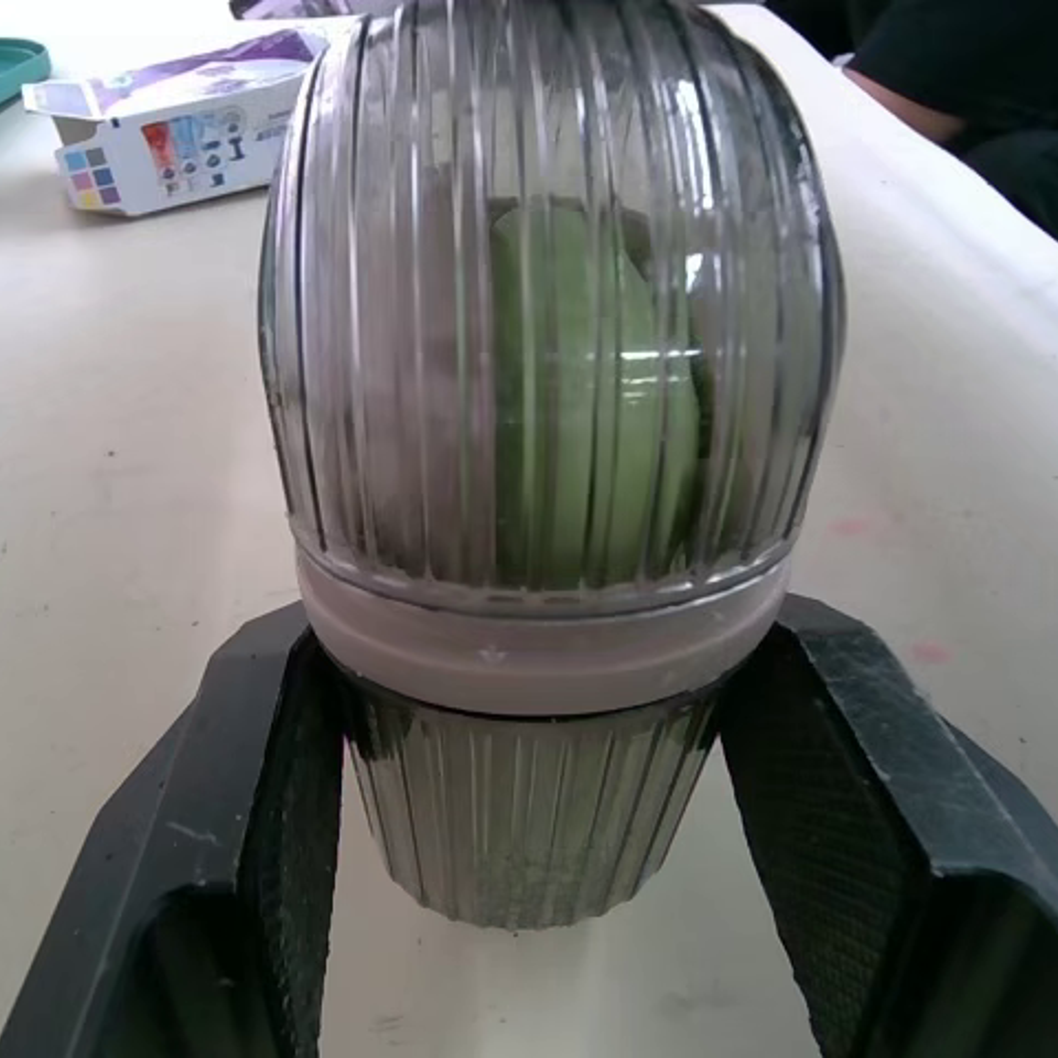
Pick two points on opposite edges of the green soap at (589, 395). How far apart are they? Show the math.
Actual span ≈ 1.4 cm
Edges: (497, 398), (695, 393)
Span in pixels = sqrt((695 - 497)^2 + (398 - 393)^2) = 198 px
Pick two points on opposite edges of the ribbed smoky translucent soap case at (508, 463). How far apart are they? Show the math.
Actual span ≈ 4.2 cm
Edges: (281, 463), (814, 463)
Span in pixels = 814 - 281 = 533 px
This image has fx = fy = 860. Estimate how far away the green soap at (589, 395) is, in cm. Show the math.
Distance from the camera = focal length * actual span / span in pixels = 860 * 1.4 / 198 = 6.1 cm
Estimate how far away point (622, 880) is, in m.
0.10
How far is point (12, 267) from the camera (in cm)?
28.9
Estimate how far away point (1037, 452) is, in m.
0.20
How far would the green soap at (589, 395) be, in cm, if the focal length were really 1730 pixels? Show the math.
Distance from the camera = focal length * actual span / span in pixels = 1730 * 1.4 / 198 = 12.2 cm
